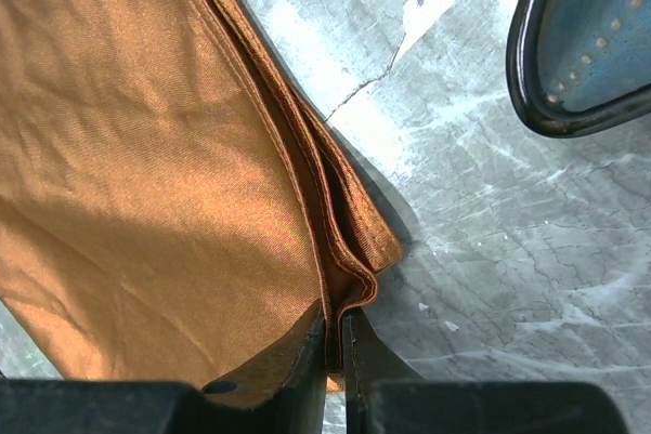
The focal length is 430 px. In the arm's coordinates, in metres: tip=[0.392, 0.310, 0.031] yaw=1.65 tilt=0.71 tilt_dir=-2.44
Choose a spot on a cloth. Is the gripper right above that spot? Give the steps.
Cloth: at (182, 206)
Spot straight below the gripper: (335, 310)
Gap right in the picture: about -0.077 m
Gap up in the picture: about 0.029 m
Picture right, in the arm's axes = (cos(yaw), sin(yaw)) = (cos(1.65), sin(1.65)) = (-0.079, 0.997)
Picture up, in the arm's axes = (-sin(yaw), cos(yaw)) = (-0.997, -0.079)
Move = gap right * picture right + gap up * picture up = -0.077 * (-0.079, 0.997) + 0.029 * (-0.997, -0.079) = (-0.023, -0.079) m
Target = tip + move = (0.392, 0.310) + (-0.023, -0.079) = (0.369, 0.231) m
Length of the move = sqrt((-0.023)^2 + (-0.079)^2) = 0.082 m
Lined up (within 0.02 m)? 0.082 >= 0.02, so no
